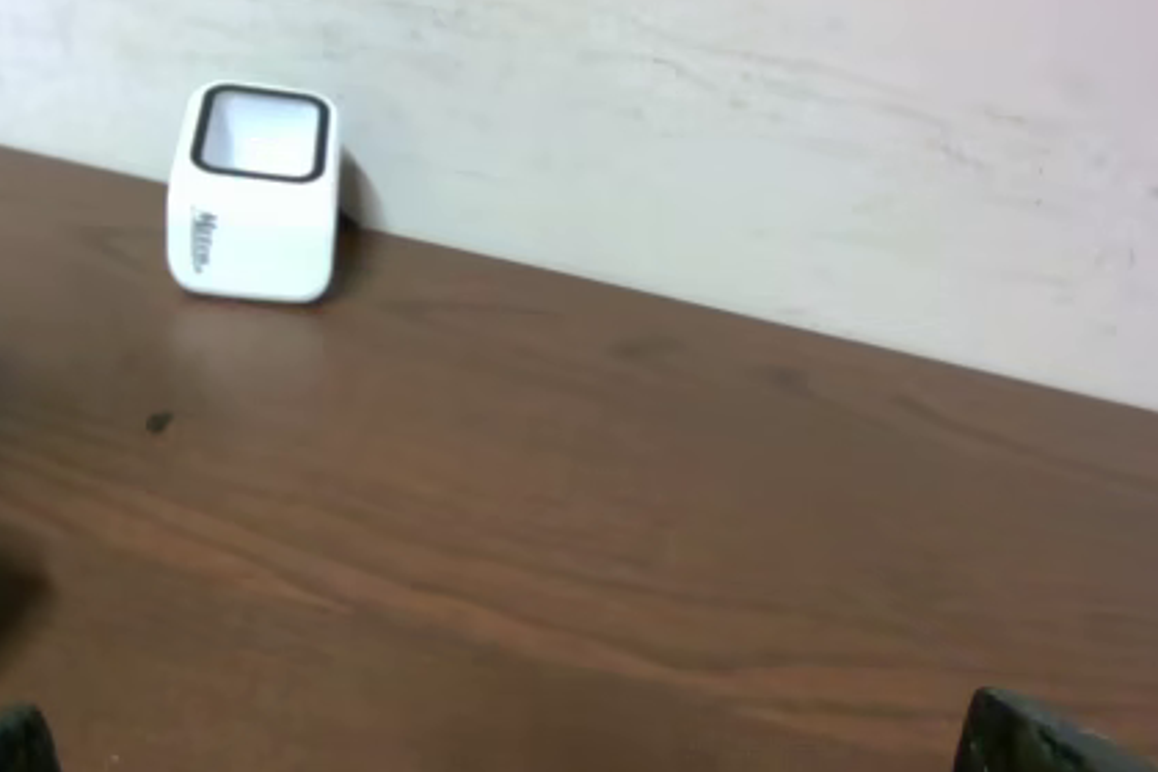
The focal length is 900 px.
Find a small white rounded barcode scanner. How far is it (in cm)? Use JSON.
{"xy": [257, 153], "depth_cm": 49.3}
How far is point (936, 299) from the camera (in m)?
0.55
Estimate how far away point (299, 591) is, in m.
0.32
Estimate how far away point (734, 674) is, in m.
0.32
